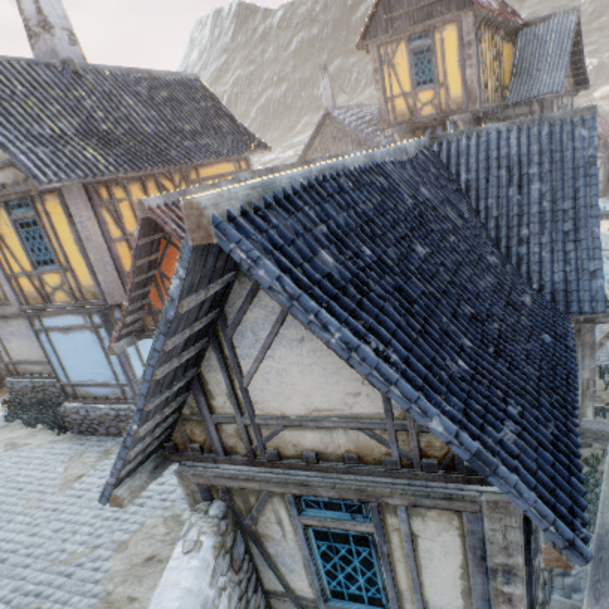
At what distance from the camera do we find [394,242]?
5.42 meters

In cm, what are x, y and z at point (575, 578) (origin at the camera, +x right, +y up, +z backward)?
(416, -420, -649)

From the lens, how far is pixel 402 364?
370 centimetres

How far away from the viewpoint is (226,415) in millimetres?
5438

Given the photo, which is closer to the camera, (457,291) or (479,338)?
(479,338)

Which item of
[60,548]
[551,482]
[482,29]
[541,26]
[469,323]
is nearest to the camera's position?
[551,482]

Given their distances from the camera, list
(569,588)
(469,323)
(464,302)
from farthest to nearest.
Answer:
1. (569,588)
2. (464,302)
3. (469,323)

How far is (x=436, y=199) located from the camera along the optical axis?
25.1 ft

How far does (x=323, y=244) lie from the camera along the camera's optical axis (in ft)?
14.2

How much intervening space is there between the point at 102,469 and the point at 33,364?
701cm

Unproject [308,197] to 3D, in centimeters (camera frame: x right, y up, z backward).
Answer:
(6, 101, -481)

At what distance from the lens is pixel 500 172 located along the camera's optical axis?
357 inches

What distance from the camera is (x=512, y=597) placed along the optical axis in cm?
439

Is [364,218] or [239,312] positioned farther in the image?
[364,218]

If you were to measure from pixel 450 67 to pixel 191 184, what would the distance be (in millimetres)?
10300

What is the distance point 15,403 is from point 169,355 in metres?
18.0

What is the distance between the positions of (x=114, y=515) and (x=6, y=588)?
223 cm

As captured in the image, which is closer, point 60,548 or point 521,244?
point 521,244

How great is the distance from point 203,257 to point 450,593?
14.0ft

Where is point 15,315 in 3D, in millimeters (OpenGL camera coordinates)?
(-9667, -513, -17444)

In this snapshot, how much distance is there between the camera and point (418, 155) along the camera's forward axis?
891 cm

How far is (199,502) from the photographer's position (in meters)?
5.92

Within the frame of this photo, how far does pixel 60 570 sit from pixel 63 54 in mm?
13461
